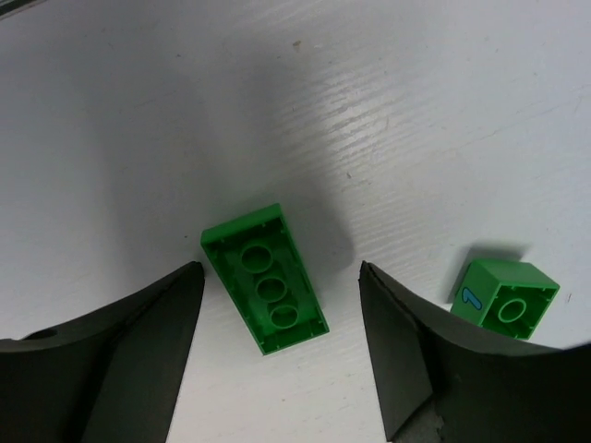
(1) how far apart the smaller green brick seen at (x=507, y=299) and the surface at (x=554, y=41)
Solution: 10 centimetres
(2) Is the surface at (x=552, y=235) in front of the table seen at (x=416, y=111), as seen from the camera? (yes/no)
Solution: no
(3) What is the distance between the camera and the upturned long green brick?
Solution: 15 centimetres
(4) Quick one: depth of the surface at (x=97, y=106)?
Solution: 12 centimetres
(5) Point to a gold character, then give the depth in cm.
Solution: not found
